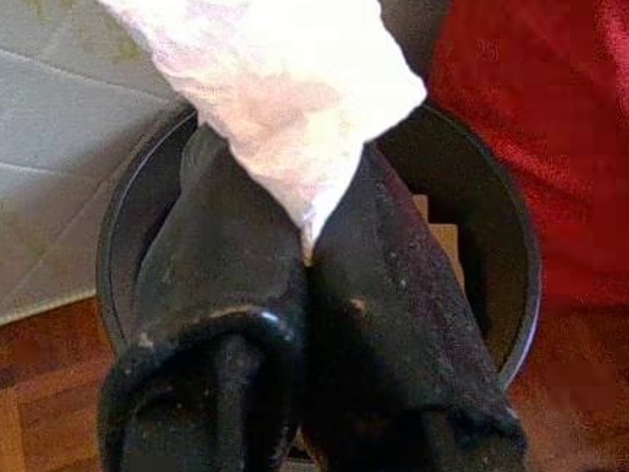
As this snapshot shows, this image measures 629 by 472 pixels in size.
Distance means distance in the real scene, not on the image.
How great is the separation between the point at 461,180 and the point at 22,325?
0.495 metres

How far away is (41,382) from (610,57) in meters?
0.590

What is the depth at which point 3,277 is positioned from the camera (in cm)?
55.8

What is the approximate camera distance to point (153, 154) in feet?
1.380

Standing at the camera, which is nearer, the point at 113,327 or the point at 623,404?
the point at 113,327

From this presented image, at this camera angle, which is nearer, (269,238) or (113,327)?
(269,238)

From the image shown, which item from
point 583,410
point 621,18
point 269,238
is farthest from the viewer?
point 583,410

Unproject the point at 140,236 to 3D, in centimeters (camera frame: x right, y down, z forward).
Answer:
(-13.3, 0.1, 43.5)

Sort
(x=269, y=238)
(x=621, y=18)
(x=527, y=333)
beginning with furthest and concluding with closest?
1. (x=527, y=333)
2. (x=621, y=18)
3. (x=269, y=238)

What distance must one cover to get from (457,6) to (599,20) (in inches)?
3.65

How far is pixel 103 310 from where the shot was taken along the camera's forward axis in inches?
15.13

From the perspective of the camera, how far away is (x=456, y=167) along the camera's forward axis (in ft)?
1.413

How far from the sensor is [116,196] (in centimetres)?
41.0

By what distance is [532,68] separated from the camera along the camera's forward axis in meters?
0.352

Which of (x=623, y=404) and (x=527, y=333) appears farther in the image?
(x=623, y=404)

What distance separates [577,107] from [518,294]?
12.2 cm

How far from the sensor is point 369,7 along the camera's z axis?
6.8 cm

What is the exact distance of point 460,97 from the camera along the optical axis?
41.4 centimetres

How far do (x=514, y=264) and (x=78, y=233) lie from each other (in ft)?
1.237

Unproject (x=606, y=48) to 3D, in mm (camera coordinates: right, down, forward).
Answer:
(159, -103, 326)

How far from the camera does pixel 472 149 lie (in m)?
0.412

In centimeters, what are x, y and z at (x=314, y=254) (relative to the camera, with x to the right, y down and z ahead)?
(0.0, 0.2, 6.1)

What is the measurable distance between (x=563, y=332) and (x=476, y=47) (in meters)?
0.384
